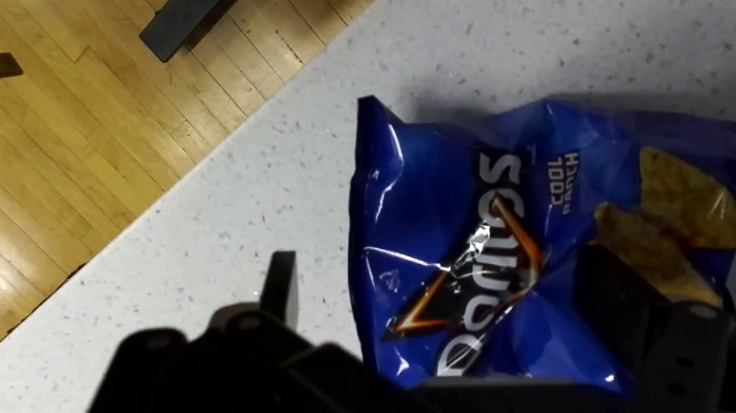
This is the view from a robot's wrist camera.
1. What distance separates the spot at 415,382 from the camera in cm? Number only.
19.4
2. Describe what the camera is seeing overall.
A shiny blue bag of Cool Ranch Doritos lies on a pale speckled surface, with dark gripper parts reaching in from the bottom of the view. Past the edge of the surface, a wooden floor shows in the upper left, with a couple of dark objects there.
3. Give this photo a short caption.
Chip bag beside a robot gripper
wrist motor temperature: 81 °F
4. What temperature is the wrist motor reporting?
81 °F
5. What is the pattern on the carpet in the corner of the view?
It's not carpet; it's a wooden floor.
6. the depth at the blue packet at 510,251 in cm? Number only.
18.3
